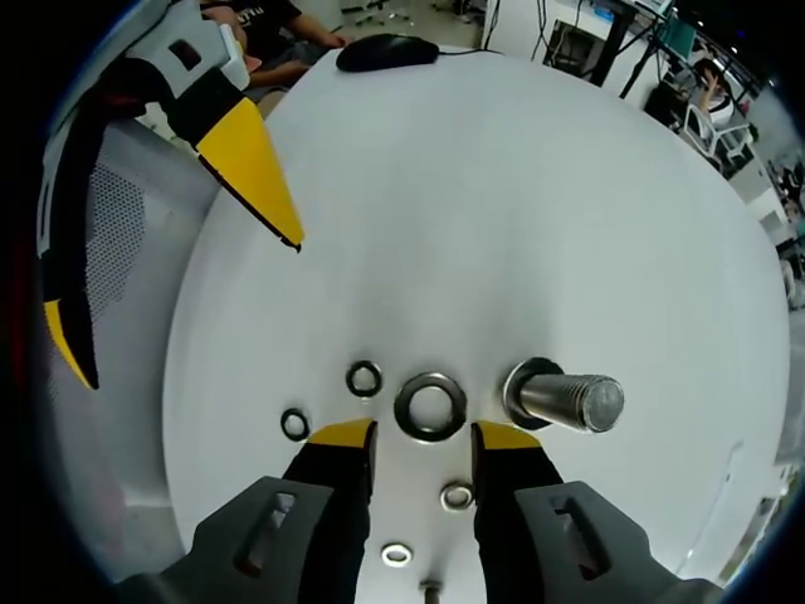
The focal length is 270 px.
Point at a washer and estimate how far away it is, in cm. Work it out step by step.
Pixel: (425, 380)
Opposite edges: (394, 407), (466, 407)
Size in the image = 466 - 394 = 72 px
Physical size ≈ 3.5 cm
Distance from the camera = focal length · physical size / size in the image = 270 · 3.5 / 72 = 13.1 cm
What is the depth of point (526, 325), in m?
0.130
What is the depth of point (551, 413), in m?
0.082
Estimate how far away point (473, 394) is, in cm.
12.3
